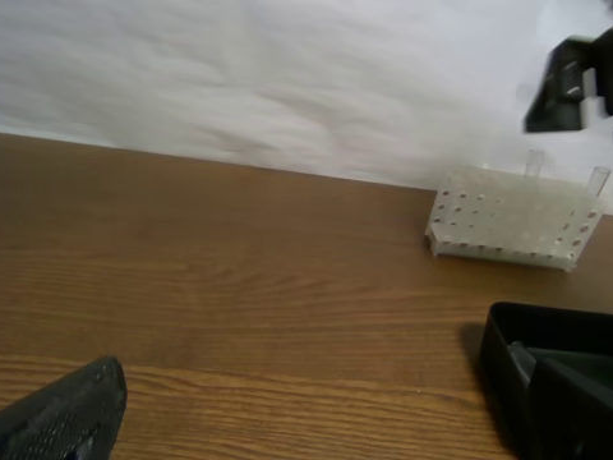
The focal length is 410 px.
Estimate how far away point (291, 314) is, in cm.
36.4
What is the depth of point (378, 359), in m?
0.335
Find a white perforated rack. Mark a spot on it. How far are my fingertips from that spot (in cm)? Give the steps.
Where the fingertips would meet: pixel (325, 384), depth ≈ 9.7 cm
White perforated rack: pixel (508, 217), depth ≈ 46.8 cm
Forward = object depth - fingertip depth = 46.8 - 9.7 = 37.1 cm
Right of the fingertips ≈ 20.9 cm
Down from the fingertips ≈ -5.1 cm
Total distance = √(forward² + right² + down²) = √(37.1² + 20.9² + (-5.1)²) = 42.9 cm
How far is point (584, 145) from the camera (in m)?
0.617
